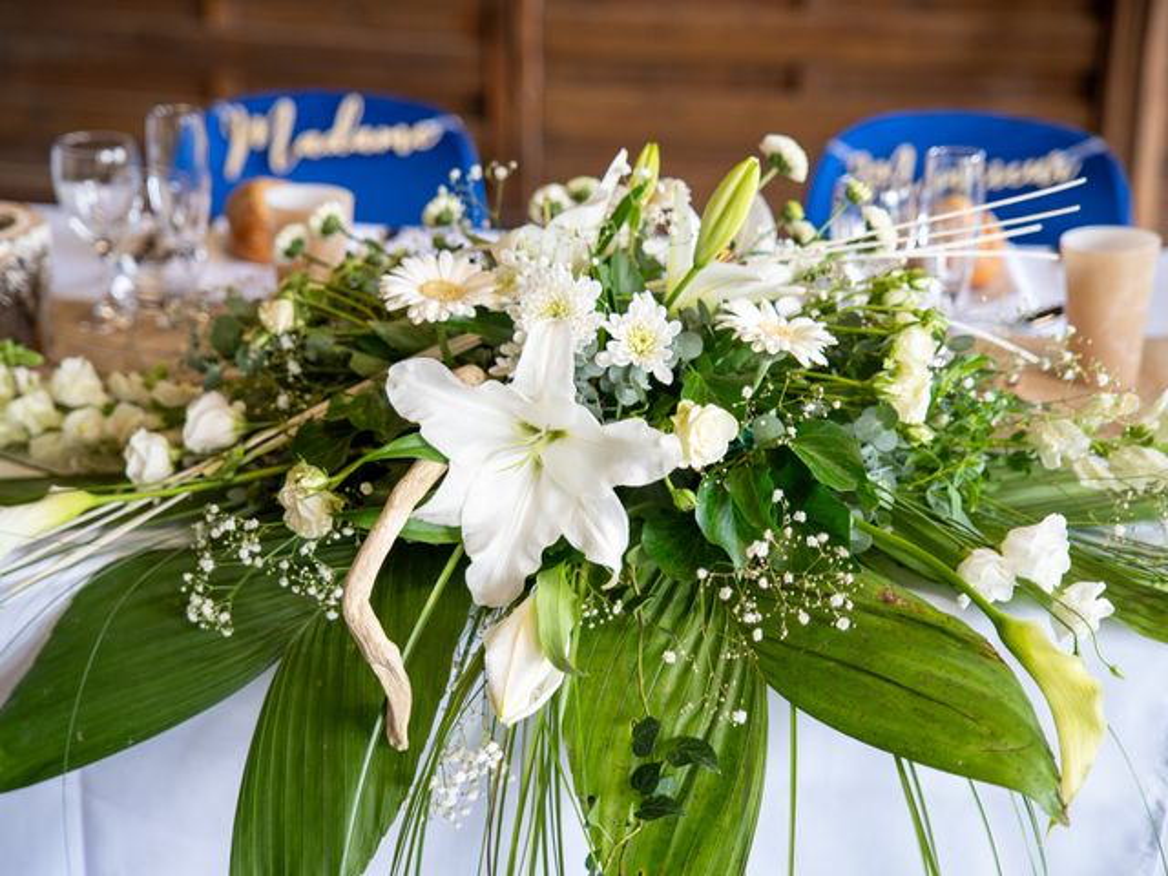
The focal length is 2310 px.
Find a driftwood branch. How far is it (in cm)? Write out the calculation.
Position in the image: (367, 577)
Endpoints: (389, 741), (458, 369)
Size in pixels = sqrt((458 - 389)**2 + (741 - 369)**2) = 378 px
True size ~ 22.3 cm
Distance from the camera = focal length * true size / size in pixels = 2310 * 22.3 / 378 = 136.3 cm
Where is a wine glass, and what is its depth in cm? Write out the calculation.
Position in the image: (179, 192)
Endpoints: (172, 104), (188, 305)
Size in pixels = sqrt((188 - 172)**2 + (305 - 104)**2) = 202 px
True size ~ 19.4 cm
Distance from the camera = focal length * true size / size in pixels = 2310 * 19.4 / 202 = 221.9 cm
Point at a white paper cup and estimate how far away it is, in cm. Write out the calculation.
Position in the image: (1110, 294)
Endpoints: (1106, 225), (1114, 378)
Size in pixels = sqrt((1114 - 1106)**2 + (378 - 225)**2) = 153 px
True size ~ 12.3 cm
Distance from the camera = focal length * true size / size in pixels = 2310 * 12.3 / 153 = 185.7 cm
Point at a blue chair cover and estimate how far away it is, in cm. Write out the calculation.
Position in the image: (1006, 165)
Endpoints: (827, 146), (1126, 183)
Size in pixels = sqrt((1126 - 827)**2 + (183 - 146)**2) = 301 px
True size ~ 35.7 cm
Distance from the camera = focal length * true size / size in pixels = 2310 * 35.7 / 301 = 274.0 cm
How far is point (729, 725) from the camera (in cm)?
138.3
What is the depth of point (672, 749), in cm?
135.7
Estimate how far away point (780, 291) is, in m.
1.51
